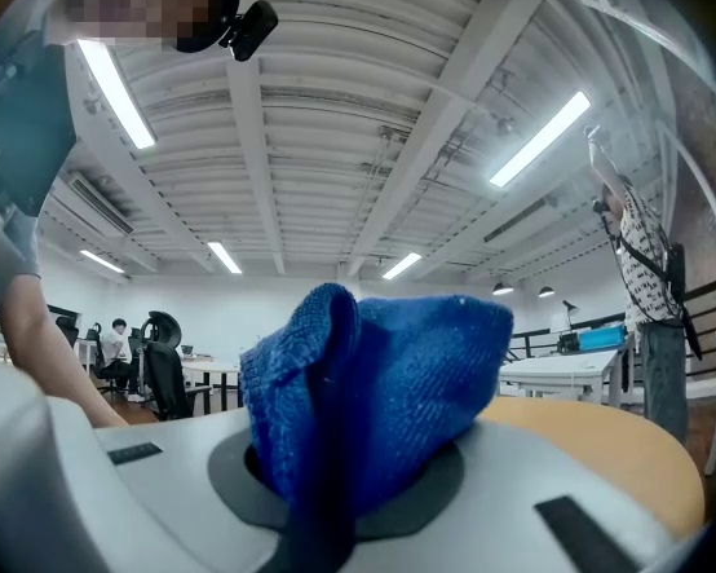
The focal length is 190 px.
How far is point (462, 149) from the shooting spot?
1.743 metres

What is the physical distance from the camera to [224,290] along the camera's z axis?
11.005 feet

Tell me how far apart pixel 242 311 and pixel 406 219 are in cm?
335.4

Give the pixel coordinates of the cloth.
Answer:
[371,378]

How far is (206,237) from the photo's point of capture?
9.325ft

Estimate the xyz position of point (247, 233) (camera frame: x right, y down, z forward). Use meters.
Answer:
(-1.855, -0.912, 2.954)

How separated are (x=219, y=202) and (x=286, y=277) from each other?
75.77 inches

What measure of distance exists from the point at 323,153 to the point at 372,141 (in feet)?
1.676

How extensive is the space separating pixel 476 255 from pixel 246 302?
486.2cm

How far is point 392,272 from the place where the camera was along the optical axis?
11.101 feet

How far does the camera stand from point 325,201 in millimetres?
2470

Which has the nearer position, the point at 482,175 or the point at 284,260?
the point at 482,175

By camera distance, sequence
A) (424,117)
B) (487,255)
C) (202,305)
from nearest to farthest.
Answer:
1. (424,117)
2. (202,305)
3. (487,255)

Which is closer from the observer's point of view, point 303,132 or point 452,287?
point 303,132

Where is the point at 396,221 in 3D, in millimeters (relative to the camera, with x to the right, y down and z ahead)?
(601, -1010, 2967)

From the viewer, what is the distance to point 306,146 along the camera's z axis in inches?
66.25

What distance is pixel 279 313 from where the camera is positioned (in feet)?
11.642

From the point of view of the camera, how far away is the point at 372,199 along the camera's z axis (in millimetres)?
2511
